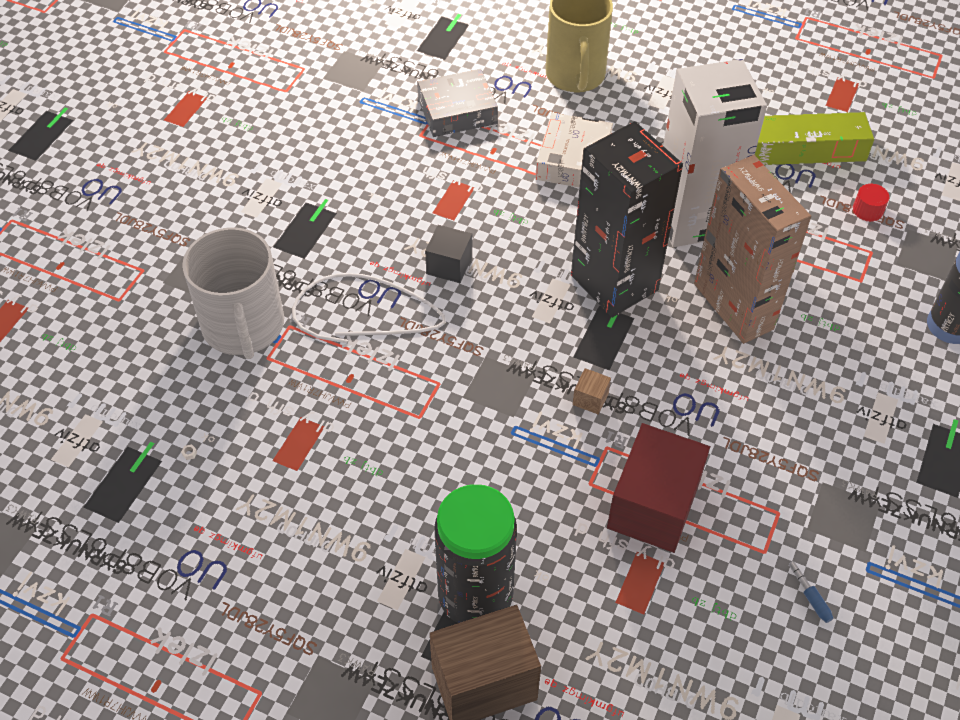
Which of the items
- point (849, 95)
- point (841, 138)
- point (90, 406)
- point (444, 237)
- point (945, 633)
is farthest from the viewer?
point (849, 95)

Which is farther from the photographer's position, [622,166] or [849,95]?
[849,95]

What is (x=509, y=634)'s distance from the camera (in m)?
1.033

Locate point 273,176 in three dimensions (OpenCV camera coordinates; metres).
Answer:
(-0.243, -0.216, 1.447)

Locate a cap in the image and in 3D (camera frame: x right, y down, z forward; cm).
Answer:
(870, 202), at (44.2, -17.8, 139.1)

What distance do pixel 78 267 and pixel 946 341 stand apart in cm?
94.8

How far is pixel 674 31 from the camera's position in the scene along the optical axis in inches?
63.03

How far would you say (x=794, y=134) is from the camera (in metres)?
1.438

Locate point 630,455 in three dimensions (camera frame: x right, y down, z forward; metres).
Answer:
(0.141, 0.089, 1.151)

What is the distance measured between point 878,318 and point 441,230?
0.483 meters

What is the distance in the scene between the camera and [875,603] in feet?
3.726

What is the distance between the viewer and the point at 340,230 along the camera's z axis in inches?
55.07

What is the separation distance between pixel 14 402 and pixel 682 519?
0.684m

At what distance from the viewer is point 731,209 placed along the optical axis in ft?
4.001

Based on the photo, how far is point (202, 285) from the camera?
130.0 centimetres

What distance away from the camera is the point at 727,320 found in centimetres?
131.8

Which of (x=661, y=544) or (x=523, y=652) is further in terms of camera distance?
(x=661, y=544)

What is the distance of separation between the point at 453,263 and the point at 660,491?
1.179 ft
